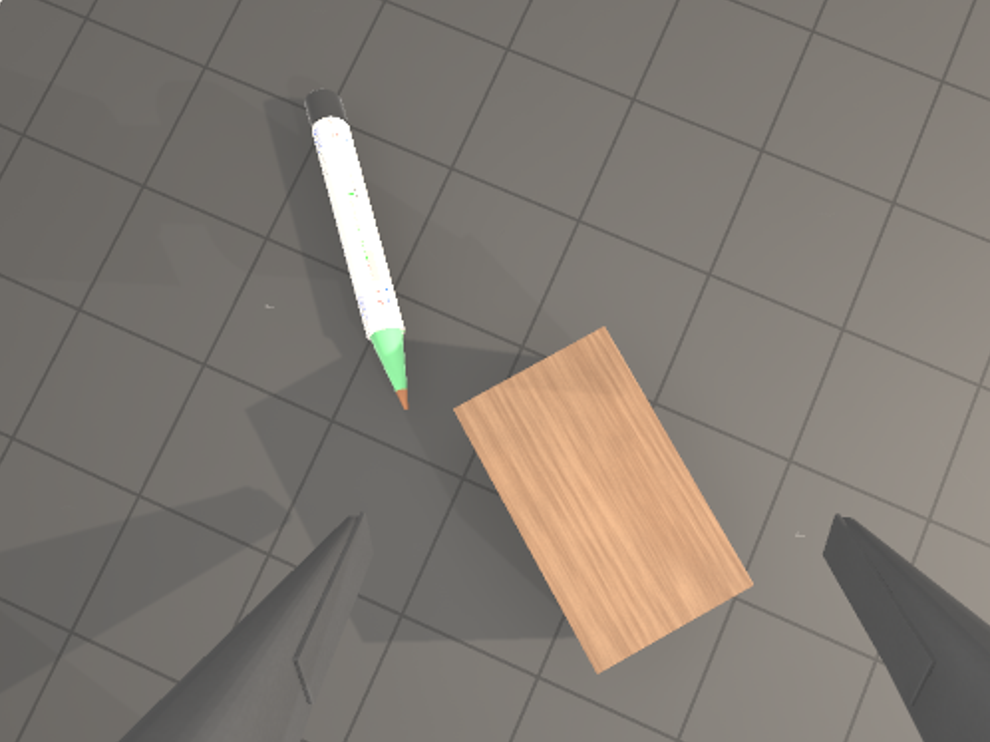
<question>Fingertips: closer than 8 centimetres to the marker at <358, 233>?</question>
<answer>no</answer>
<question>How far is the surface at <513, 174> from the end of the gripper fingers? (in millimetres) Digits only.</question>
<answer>176</answer>
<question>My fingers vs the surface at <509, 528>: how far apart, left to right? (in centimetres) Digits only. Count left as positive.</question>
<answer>2.8</answer>
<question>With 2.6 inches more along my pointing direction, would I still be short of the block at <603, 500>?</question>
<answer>no</answer>
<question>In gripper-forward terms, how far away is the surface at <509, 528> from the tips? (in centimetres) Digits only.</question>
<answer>7.7</answer>
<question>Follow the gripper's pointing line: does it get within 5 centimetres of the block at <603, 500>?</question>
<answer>yes</answer>
